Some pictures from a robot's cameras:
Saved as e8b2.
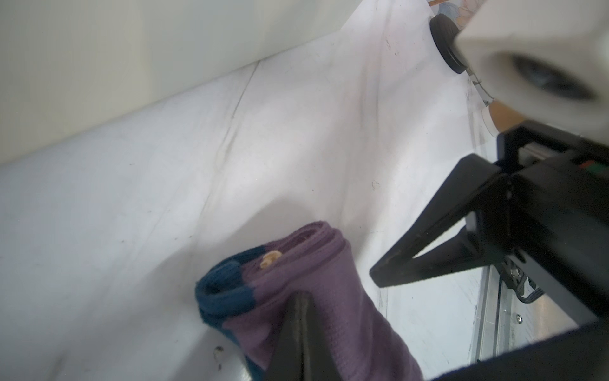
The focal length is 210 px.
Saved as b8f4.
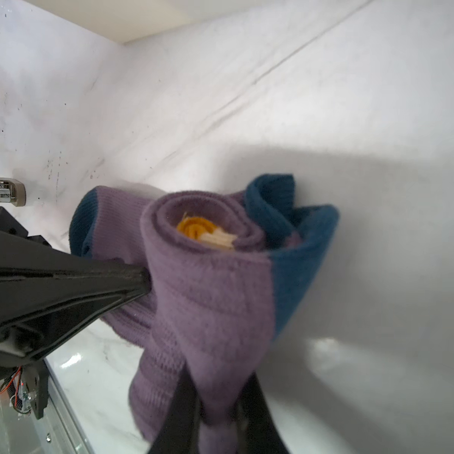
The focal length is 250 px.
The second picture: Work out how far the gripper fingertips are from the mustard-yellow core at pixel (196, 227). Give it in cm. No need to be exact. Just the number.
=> 5
